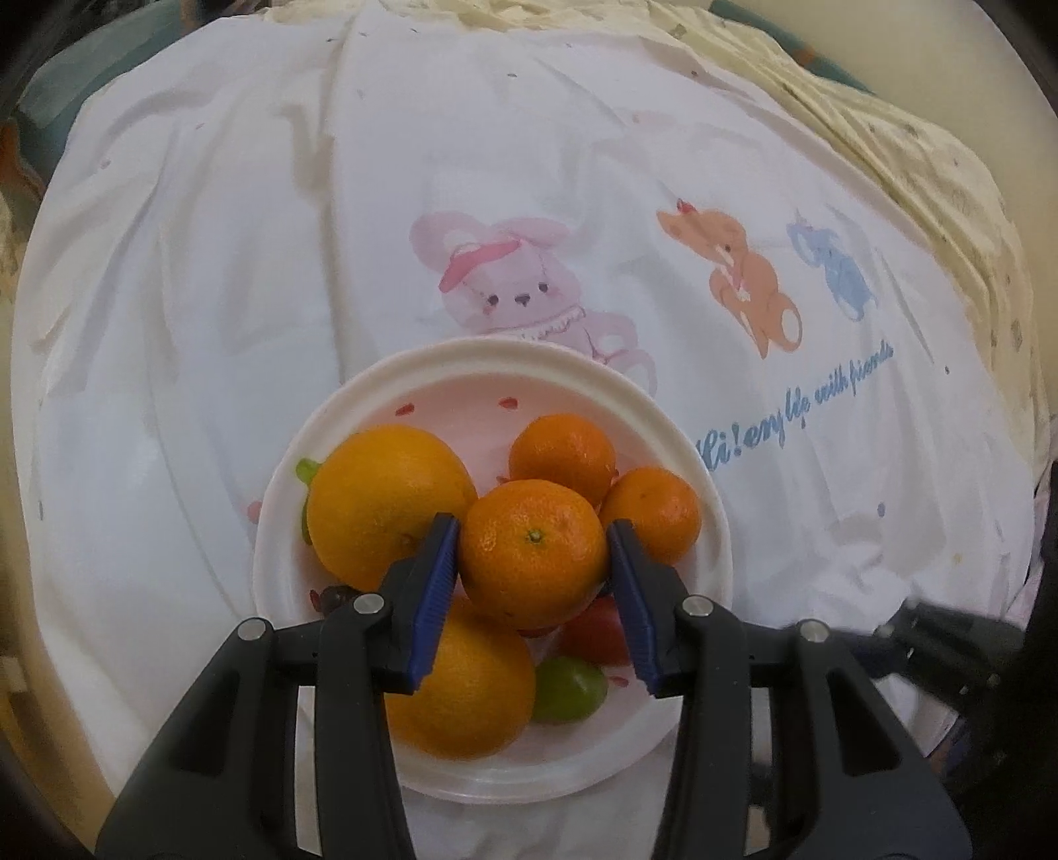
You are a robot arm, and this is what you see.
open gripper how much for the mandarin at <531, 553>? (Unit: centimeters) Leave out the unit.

4.0

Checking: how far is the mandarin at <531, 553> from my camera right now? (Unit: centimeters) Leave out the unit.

10.0

